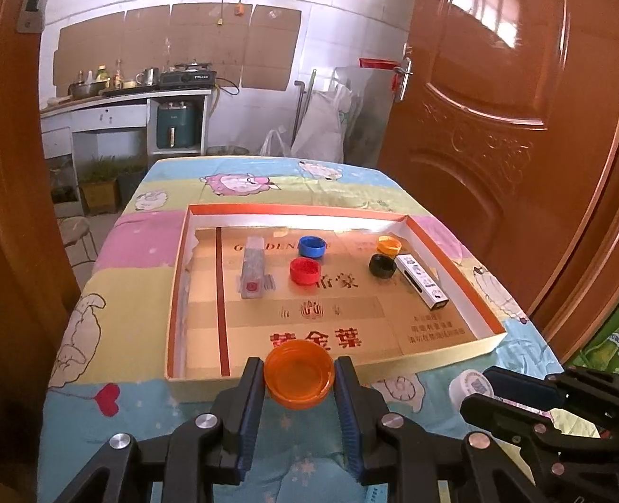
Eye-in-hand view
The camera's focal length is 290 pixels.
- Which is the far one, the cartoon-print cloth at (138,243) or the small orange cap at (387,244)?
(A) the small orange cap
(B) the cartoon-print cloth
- A
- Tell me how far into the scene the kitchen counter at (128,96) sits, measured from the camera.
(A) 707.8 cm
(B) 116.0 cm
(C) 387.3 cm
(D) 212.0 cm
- B
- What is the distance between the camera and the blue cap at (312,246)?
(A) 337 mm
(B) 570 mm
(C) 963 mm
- A
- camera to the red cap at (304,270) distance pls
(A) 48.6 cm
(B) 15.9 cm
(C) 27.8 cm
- C
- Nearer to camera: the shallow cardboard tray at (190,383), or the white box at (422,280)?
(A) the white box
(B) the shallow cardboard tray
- B
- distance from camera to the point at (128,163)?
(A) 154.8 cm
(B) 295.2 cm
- A
